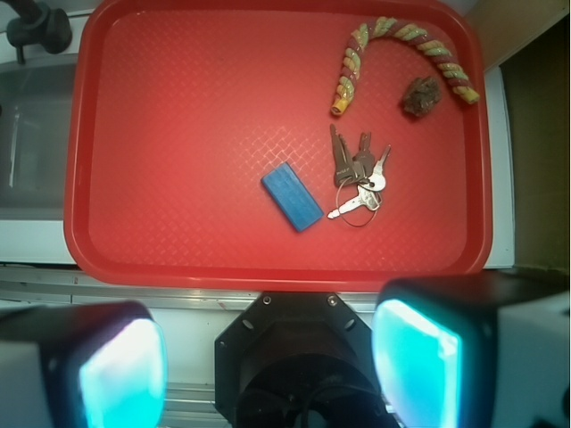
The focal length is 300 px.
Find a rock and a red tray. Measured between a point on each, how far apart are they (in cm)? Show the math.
Rock: pixel (421, 96), depth ≈ 27.3 cm
Red tray: pixel (177, 250), depth ≈ 28.7 cm
Difference across the image ≈ 27.7 cm
Depth difference = 28.7 − 27.3 = 1.4 cm
Straight-line distance = √(difference across the image² + depth difference²) = √(27.7² + 1.4²) = 27.7 cm
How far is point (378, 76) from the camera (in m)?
0.296
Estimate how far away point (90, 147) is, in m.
0.290
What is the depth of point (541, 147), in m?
0.265
